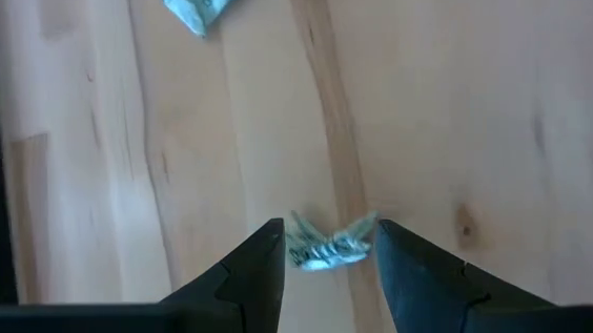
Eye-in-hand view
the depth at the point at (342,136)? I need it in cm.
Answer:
Approximately 14.2 cm.
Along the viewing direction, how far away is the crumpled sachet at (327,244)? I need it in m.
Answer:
Approximately 0.132 m.
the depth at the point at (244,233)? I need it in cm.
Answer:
Approximately 15.9 cm.
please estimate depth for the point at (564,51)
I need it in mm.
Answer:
Approximately 113 mm.
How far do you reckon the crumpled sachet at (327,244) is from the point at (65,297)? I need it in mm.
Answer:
Approximately 179 mm.
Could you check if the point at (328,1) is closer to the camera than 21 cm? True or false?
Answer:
True.
